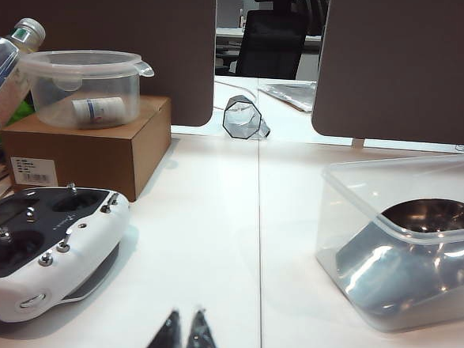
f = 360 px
what is distance of the cardboard box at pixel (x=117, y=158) to the camera
Answer in a sentence.
The camera is separated from the cardboard box by 0.473 m.

Give me the side offset to the cardboard box, measured from the fingertips. Answer in a sentence.
Laterally, the cardboard box lies away from the gripper tips by 0.134 m to the left.

